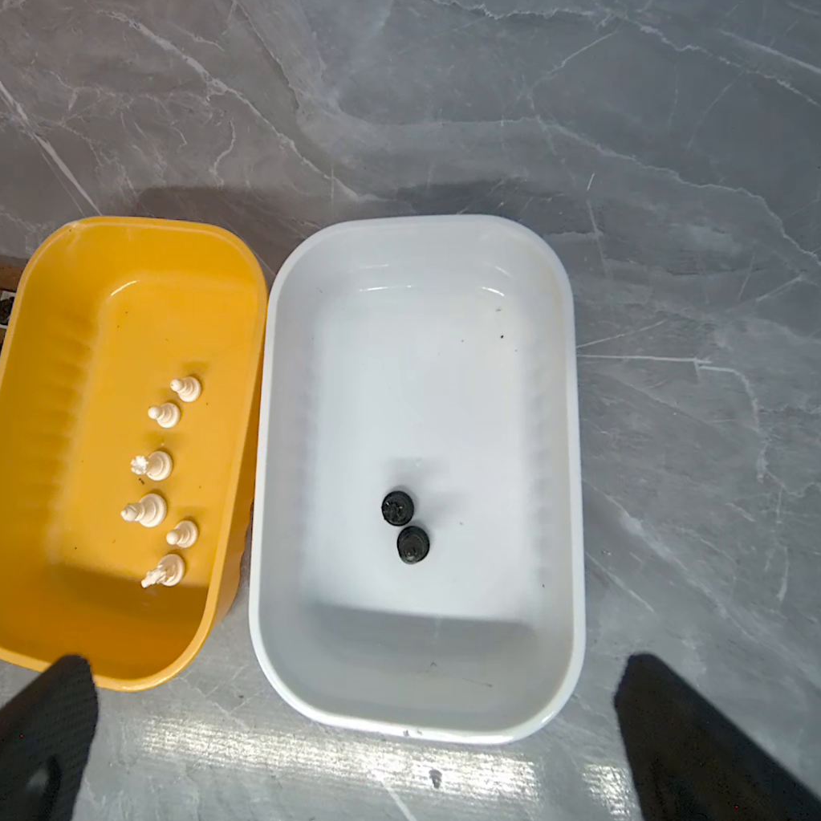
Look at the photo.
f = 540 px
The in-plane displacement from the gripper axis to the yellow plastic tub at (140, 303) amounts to 15.0 cm left and 4.7 cm down.
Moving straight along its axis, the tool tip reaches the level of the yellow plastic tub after 31.1 cm.
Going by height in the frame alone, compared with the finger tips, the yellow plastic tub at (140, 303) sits higher.
